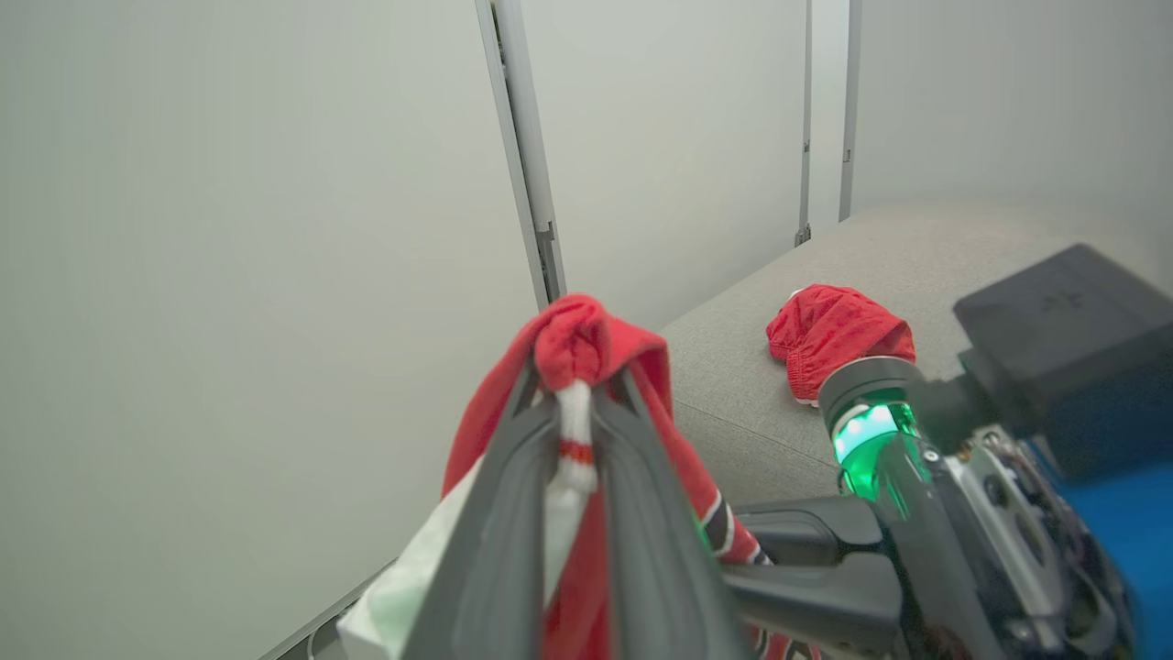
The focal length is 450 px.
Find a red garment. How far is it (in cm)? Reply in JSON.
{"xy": [832, 328], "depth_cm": 43.8}
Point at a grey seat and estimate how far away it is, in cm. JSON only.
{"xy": [922, 255], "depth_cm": 74.1}
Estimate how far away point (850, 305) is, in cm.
43.7
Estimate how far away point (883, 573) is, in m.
0.12
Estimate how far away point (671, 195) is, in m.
1.01
